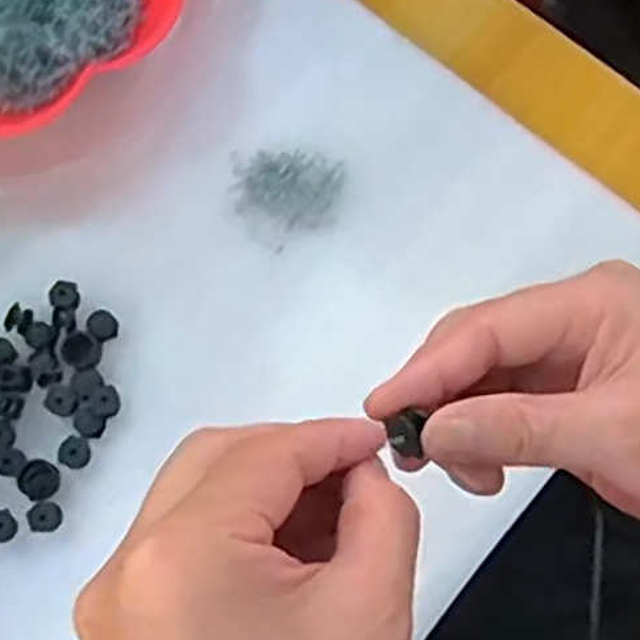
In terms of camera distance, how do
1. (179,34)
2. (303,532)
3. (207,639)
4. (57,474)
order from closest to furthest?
(207,639) < (303,532) < (57,474) < (179,34)

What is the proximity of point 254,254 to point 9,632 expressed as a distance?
212 millimetres

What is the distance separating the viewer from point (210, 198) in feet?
1.561

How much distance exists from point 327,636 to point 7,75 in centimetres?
36.5

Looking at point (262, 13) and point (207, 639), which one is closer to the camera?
point (207, 639)

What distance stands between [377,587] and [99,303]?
0.904 ft

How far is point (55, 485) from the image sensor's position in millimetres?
429

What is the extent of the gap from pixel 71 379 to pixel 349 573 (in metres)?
0.257

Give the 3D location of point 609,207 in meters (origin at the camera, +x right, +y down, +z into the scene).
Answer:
(0.147, -0.057, 0.462)

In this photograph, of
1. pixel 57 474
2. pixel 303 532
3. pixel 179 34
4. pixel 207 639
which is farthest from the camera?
pixel 179 34

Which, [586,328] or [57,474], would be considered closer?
[586,328]

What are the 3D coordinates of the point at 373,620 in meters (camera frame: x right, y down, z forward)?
(0.013, 0.071, 0.215)

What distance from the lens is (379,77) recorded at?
19.27 inches

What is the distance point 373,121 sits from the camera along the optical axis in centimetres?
48.2

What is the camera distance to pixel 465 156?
47.1 centimetres

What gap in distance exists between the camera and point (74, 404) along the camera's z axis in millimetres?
439

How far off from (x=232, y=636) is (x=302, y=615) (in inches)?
0.70

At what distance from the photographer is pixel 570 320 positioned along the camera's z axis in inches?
10.96

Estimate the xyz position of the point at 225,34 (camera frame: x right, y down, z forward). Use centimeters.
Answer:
(-5.1, -15.5, 50.4)

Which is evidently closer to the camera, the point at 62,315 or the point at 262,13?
the point at 62,315

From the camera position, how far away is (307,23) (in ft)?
1.646

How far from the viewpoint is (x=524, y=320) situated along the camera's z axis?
280 mm

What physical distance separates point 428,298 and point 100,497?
18.7cm
